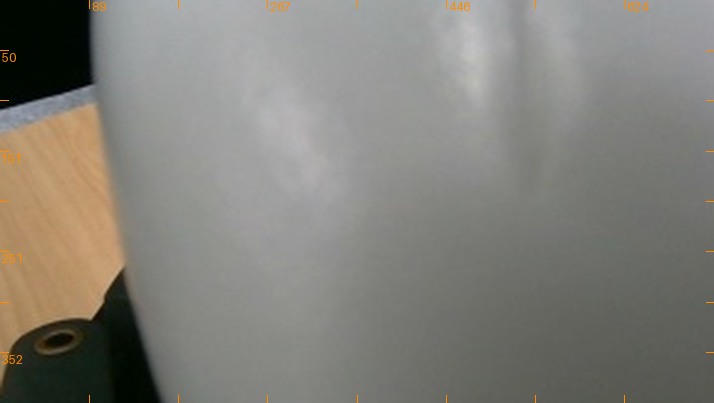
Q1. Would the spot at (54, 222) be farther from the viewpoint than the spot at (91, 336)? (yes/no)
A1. Yes

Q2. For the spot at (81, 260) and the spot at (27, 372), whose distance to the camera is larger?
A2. The spot at (81, 260)

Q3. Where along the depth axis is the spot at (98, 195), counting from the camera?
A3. 41.4 centimeters

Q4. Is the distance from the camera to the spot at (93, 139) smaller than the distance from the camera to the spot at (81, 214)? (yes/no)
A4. No

